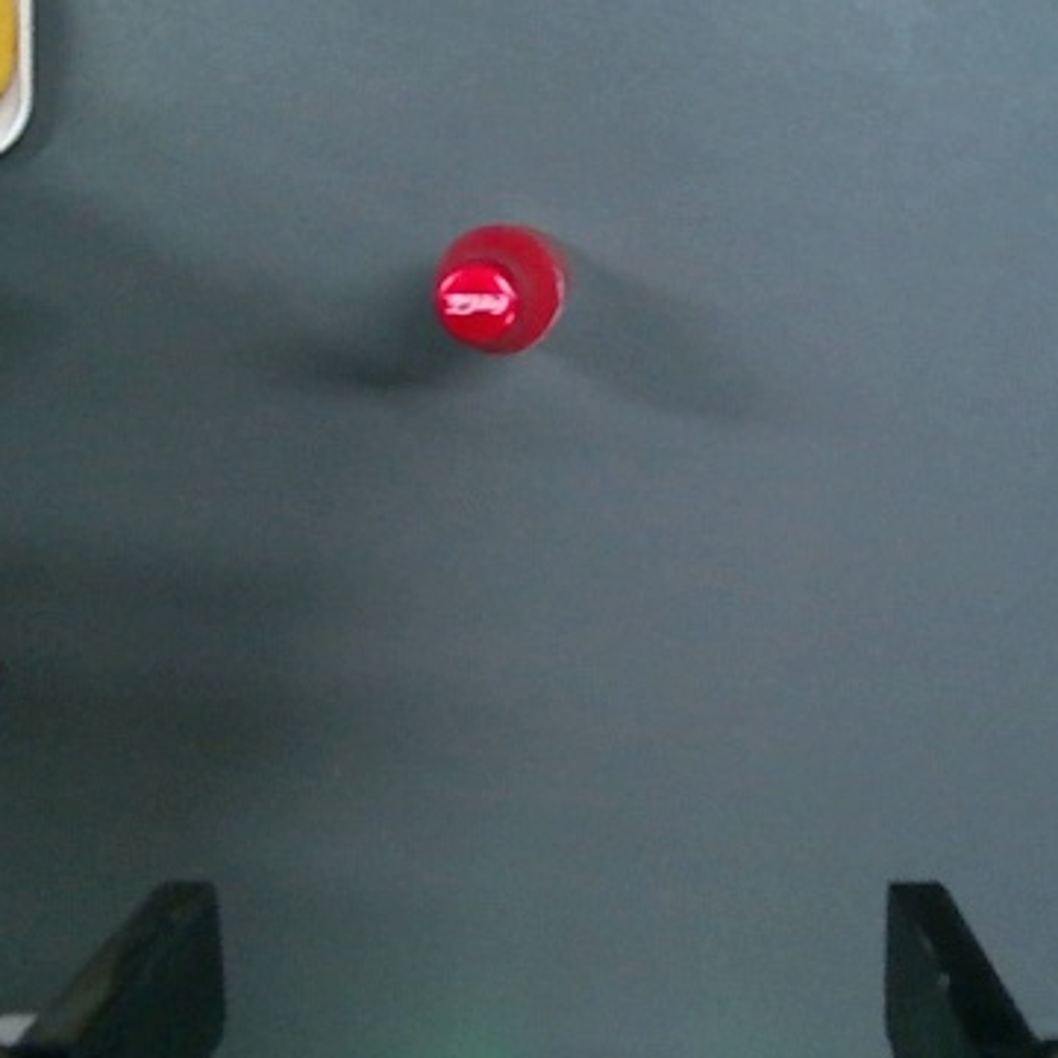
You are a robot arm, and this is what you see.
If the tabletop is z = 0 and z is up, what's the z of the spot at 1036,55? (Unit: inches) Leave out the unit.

0.0

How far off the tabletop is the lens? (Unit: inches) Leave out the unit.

22.7

